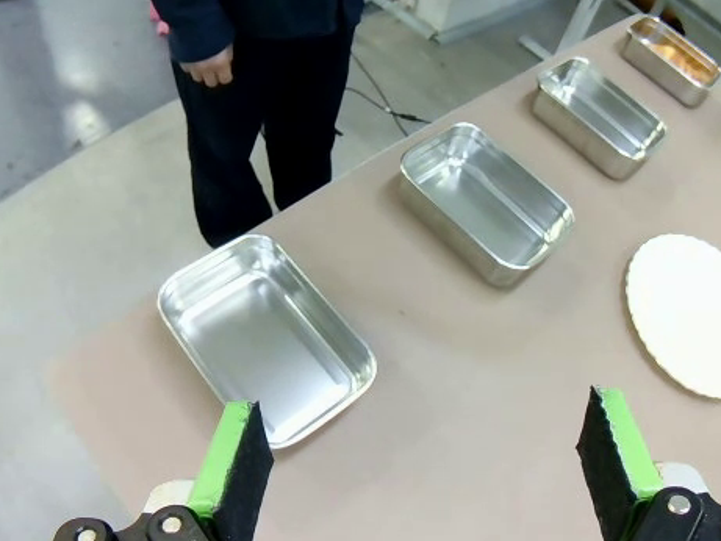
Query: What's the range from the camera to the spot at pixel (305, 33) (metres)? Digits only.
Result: 0.83
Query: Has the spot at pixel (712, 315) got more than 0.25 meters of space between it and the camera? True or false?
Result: True.
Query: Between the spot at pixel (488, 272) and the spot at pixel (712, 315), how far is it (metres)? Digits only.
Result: 0.31
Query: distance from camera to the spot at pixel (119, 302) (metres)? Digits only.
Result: 1.49
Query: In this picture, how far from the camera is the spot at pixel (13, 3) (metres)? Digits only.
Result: 2.15
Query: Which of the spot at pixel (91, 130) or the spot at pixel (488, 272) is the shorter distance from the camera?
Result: spot at pixel (488, 272)
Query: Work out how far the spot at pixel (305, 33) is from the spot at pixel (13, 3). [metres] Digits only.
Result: 2.25
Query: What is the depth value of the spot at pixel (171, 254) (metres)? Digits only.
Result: 1.59
